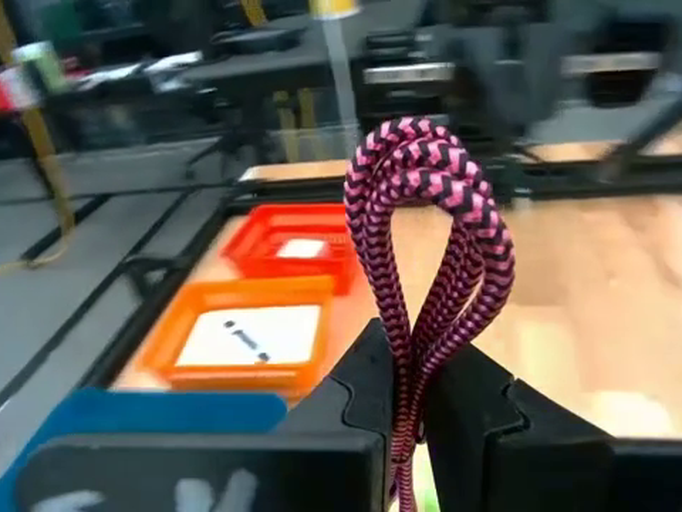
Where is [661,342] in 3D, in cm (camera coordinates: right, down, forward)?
(27.3, 7.3, 38.2)

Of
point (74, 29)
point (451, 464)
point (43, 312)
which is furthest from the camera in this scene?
point (74, 29)

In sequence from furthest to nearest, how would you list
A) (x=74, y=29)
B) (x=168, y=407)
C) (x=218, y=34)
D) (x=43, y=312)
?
(x=74, y=29) → (x=43, y=312) → (x=218, y=34) → (x=168, y=407)

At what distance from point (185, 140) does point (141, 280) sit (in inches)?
131.69

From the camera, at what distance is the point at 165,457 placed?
0.115 feet

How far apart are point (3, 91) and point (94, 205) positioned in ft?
3.623

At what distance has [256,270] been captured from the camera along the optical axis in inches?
19.66

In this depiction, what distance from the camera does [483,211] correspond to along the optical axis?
0.065 meters

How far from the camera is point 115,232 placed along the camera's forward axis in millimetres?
2669

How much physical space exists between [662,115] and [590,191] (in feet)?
0.367

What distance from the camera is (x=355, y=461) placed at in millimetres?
34

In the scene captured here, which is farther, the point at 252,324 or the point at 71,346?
the point at 71,346

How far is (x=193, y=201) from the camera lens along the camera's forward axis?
112.21 inches

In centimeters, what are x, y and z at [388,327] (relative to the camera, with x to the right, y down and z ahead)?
(0.8, 1.3, 8.1)

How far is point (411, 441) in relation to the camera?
92mm

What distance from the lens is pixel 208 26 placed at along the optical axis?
967 mm

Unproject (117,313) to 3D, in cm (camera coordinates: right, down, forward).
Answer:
(-99.0, 25.5, 204.1)

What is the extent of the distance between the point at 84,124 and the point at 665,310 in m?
4.281

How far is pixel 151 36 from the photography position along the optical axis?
282.6cm

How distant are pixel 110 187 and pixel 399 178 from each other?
359.9 cm

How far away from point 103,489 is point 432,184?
5.2 cm
